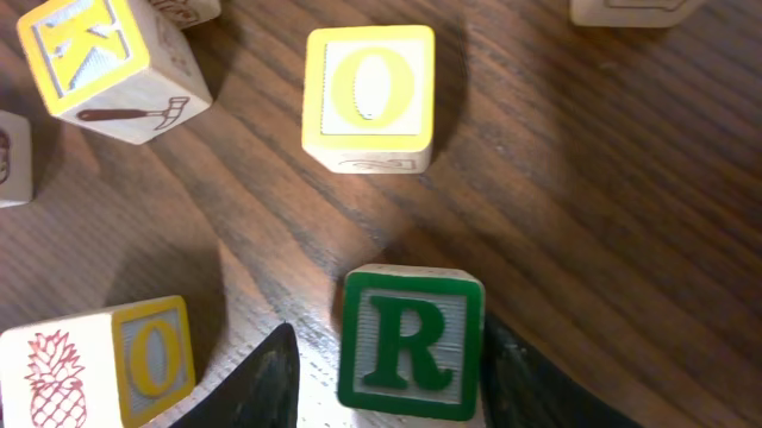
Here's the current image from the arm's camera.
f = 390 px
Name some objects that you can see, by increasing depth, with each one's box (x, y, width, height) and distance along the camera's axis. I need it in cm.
1. yellow letter block: [302, 25, 133, 149]; 8.8 cm
2. yellow letter block: [0, 296, 195, 132]; 9.1 cm
3. yellow letter block: [18, 0, 194, 144]; 9.6 cm

